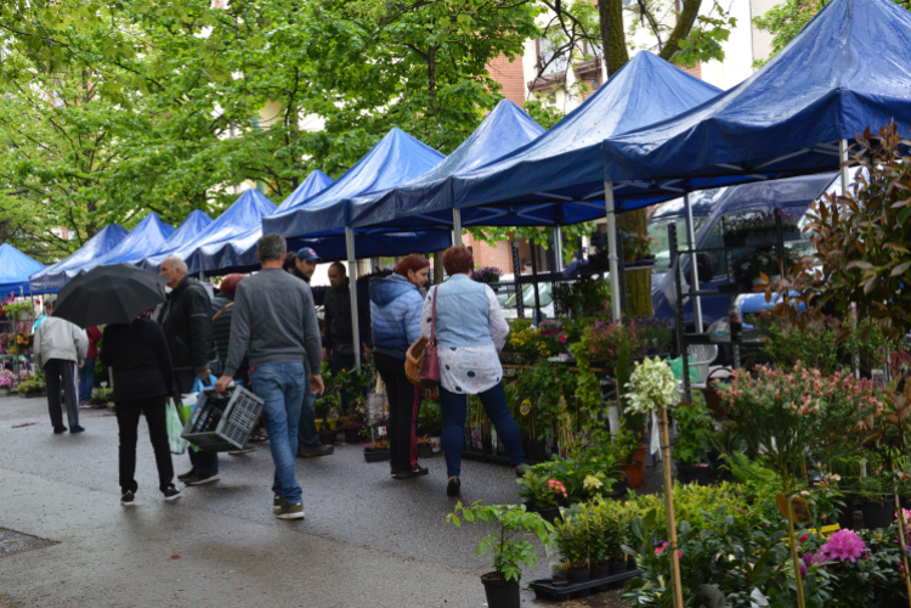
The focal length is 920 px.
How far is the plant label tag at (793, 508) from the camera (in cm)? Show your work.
Endpoints: (779, 509), (808, 509)
Physical size: about 10.9 cm
Apparent size = 808 - 779 = 29 px
Distance from the camera = focal length * physical size / apparent size = 920 * 10.9 / 29 = 345.8 cm
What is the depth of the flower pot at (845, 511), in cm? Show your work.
Endpoints: (847, 495), (845, 527)
Physical size: about 18.7 cm
Apparent size = sqrt((847 - 845)^2 + (527 - 495)^2) = 32 px
Distance from the camera = focal length * physical size / apparent size = 920 * 18.7 / 32 = 537.6 cm
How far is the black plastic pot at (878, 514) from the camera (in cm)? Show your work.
Endpoints: (862, 513), (894, 513)
Physical size: about 17.8 cm
Apparent size = 894 - 862 = 32 px
Distance from the camera = focal length * physical size / apparent size = 920 * 17.8 / 32 = 511.8 cm
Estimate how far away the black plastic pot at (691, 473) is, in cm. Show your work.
Endpoints: (677, 473), (710, 474)
Physical size: about 24.5 cm
Apparent size = sqrt((710 - 677)^2 + (474 - 473)^2) = 33 px
Distance from the camera = focal length * physical size / apparent size = 920 * 24.5 / 33 = 683.0 cm
